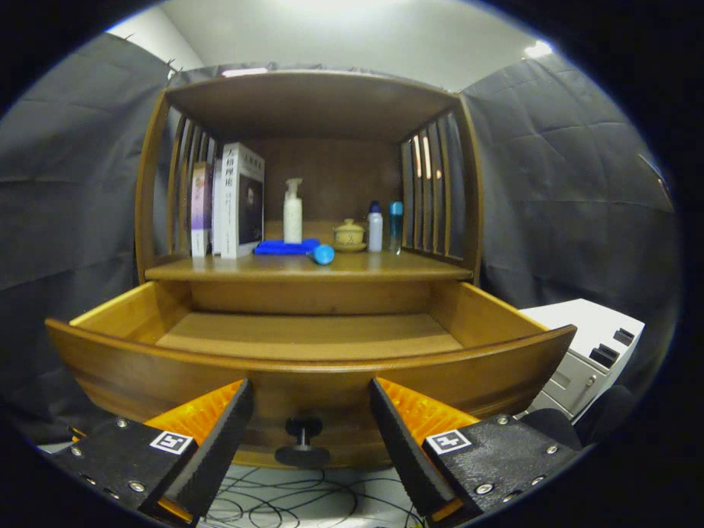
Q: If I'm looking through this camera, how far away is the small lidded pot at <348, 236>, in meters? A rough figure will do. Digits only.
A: 0.57
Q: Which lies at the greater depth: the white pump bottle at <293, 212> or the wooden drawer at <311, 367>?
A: white pump bottle
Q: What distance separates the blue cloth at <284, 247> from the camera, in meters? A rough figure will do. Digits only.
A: 0.52
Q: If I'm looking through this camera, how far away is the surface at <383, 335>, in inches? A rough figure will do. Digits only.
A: 15
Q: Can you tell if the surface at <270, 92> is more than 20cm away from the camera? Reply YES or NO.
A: YES.
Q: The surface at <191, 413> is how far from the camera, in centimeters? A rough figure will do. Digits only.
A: 8
